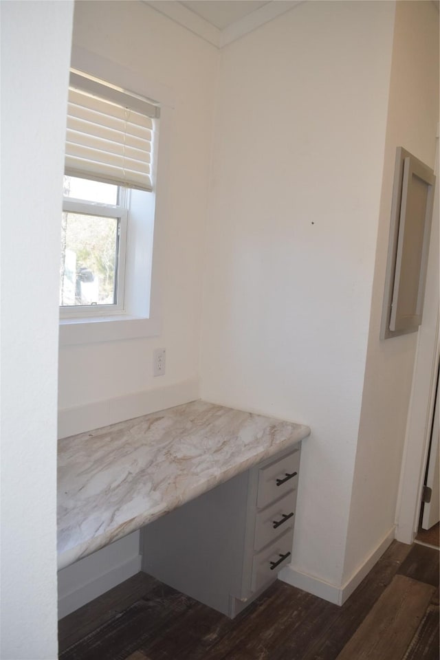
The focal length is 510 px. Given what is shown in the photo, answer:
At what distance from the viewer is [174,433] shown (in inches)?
83.5

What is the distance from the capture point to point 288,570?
2.40 m

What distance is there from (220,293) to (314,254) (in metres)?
0.54

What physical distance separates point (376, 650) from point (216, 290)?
5.55ft

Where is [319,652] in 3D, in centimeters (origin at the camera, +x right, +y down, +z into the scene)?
(39, 125, 197)

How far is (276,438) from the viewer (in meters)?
2.13

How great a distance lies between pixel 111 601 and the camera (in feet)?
7.20

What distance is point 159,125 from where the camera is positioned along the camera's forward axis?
2209mm

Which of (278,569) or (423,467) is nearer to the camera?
(278,569)

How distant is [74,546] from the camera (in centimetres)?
126

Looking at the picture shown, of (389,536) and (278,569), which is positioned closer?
(278,569)

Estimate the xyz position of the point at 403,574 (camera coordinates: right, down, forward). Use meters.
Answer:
(0.92, 1.22, 2.53)

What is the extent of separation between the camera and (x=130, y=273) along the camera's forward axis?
91.7 inches

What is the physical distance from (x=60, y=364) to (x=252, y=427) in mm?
875

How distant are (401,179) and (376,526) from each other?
5.62ft

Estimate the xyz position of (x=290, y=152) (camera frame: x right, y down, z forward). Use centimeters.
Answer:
(32, -80, 229)

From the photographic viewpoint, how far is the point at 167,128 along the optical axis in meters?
2.25

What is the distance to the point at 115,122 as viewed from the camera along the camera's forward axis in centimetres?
204

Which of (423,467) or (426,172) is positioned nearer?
(426,172)

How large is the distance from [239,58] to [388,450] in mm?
2076

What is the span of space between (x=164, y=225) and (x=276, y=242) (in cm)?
52
